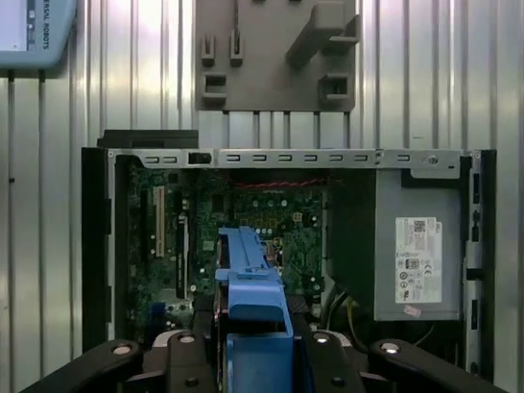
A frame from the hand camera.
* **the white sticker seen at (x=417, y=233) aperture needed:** 4 centimeters
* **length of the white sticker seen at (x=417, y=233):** 8 centimeters
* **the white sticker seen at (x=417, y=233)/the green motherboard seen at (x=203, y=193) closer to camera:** The white sticker
